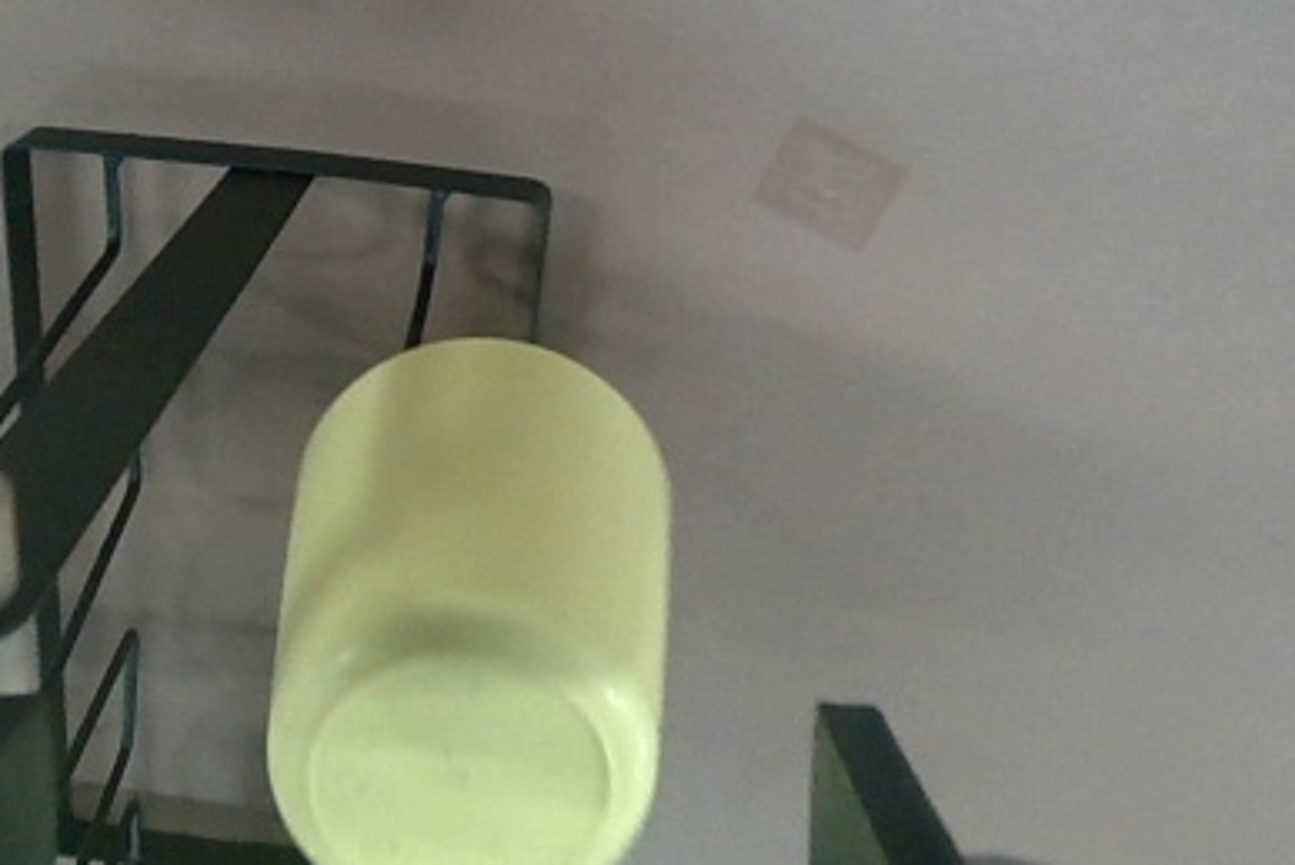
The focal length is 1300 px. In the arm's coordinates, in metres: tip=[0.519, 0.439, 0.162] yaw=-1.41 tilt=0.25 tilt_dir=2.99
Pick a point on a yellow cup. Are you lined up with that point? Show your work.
Yellow cup: at (478, 639)
Where the gripper would land: (466, 630)
Gap right in the image ≈ 0.001 m
Gap up in the image ≈ -0.001 m
Image right, in the arm's axes = (cos(yaw), sin(yaw)) = (cos(-1.41), sin(-1.41)) = (0.160, -0.987)
Image up, in the arm's axes = (-sin(yaw), cos(yaw)) = (0.987, 0.160)
Move = gap right * image right + gap up * image up = 0.001 * (0.160, -0.987) + (-0.001) * (0.987, 0.160) = (-0.001, -0.001) m
Target = tip + move = (0.519, 0.439) + (-0.001, -0.001) = (0.518, 0.438) m
Length of the move = sqrt((-0.001)^2 + (-0.001)^2) = 0.001 m
Lined up (within 0.02 m)? 0.001 < 0.02, so yes
